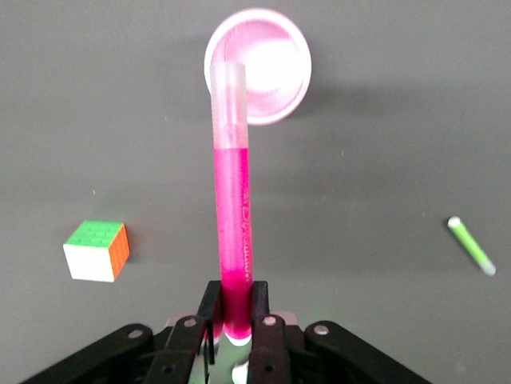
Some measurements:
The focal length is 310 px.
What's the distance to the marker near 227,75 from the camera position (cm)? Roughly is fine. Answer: About 13 centimetres
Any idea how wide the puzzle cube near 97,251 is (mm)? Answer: About 88 millimetres
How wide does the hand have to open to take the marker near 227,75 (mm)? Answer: About 15 millimetres
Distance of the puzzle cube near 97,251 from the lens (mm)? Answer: About 412 millimetres
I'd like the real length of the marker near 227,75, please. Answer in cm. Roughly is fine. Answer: About 13 centimetres
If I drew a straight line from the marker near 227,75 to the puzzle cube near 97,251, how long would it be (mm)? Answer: About 368 millimetres
